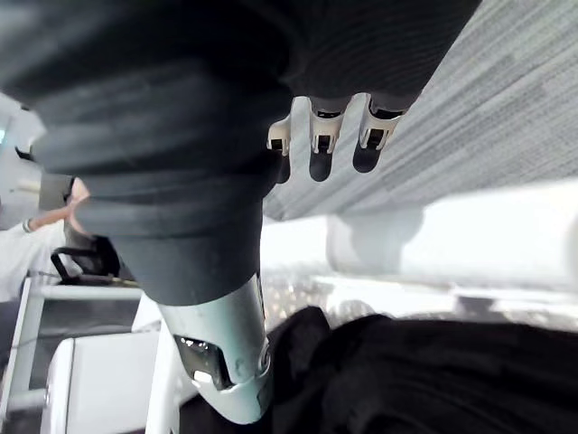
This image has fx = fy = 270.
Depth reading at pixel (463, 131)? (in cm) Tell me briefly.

Close to 57.0 cm.

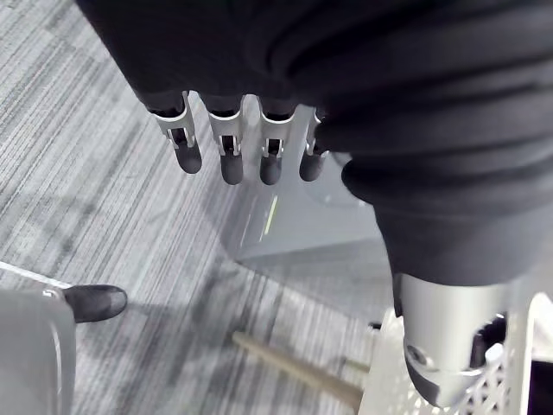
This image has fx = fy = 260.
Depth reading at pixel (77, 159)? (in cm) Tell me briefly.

Close to 53.9 cm.

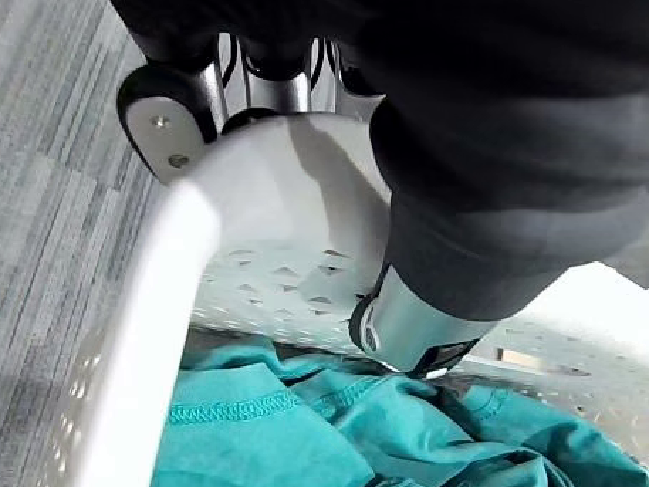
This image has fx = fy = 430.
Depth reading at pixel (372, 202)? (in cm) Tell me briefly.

Close to 8.9 cm.

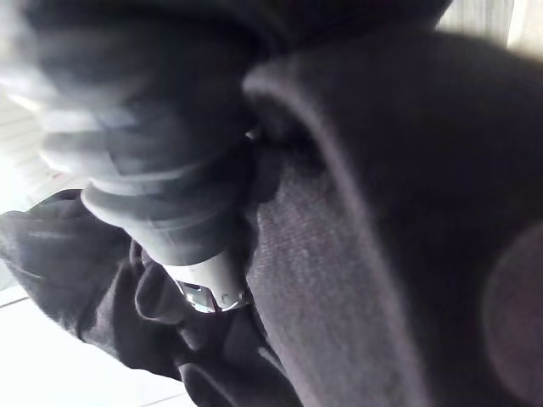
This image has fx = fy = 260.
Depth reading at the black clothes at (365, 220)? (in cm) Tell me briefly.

Close to 5.8 cm.

